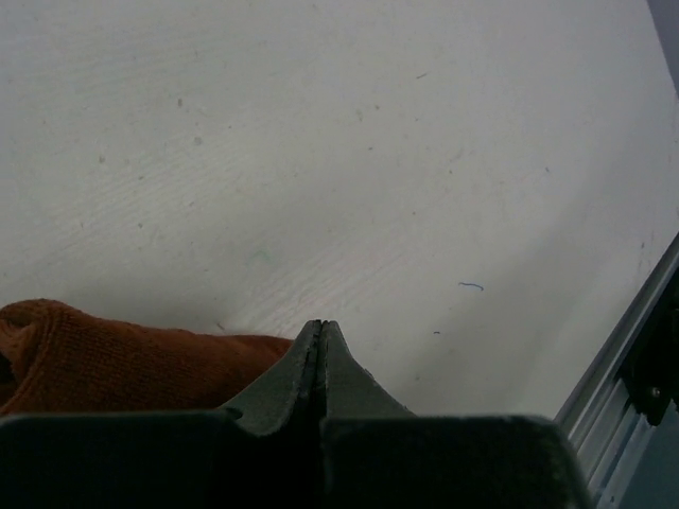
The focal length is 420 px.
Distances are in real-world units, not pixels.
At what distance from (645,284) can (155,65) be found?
0.467m

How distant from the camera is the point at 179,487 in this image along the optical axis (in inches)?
1.17

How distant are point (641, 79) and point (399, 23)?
0.343m

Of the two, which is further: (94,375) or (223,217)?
(223,217)

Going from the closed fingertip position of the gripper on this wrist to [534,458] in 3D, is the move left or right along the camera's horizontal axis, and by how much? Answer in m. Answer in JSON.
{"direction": "right", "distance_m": 0.023}

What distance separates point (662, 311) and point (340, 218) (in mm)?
367

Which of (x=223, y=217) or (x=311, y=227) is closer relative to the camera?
(x=223, y=217)

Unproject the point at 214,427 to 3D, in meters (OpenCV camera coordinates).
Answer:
(-0.011, 0.014, 0.033)

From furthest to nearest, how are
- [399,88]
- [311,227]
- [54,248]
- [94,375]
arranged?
[399,88]
[311,227]
[54,248]
[94,375]

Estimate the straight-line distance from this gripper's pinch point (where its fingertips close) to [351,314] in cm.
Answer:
8.2

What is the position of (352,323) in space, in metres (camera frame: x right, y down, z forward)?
(0.003, 0.037, 0.229)

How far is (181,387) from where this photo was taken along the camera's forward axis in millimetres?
136

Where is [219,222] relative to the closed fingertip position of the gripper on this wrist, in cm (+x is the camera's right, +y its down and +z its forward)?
(-5.2, -4.1, 4.7)

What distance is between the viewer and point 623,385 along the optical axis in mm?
370

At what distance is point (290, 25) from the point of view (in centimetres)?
22.4

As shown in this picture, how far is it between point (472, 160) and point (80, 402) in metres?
0.265

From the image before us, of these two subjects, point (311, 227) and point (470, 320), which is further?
point (470, 320)

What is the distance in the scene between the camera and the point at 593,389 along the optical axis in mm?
345

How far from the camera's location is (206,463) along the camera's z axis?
0.031 meters

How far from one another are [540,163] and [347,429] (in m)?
0.354

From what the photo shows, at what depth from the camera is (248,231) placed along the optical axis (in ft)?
0.664

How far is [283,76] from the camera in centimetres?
21.9

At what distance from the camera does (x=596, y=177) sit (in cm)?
38.1

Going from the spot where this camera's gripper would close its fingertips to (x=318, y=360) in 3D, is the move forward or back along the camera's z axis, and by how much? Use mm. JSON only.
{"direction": "back", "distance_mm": 44}

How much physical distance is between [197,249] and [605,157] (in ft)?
1.271

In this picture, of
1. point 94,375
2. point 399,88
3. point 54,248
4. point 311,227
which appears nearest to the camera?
point 94,375

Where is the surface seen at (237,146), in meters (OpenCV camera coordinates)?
(-0.054, -0.055, 0.203)
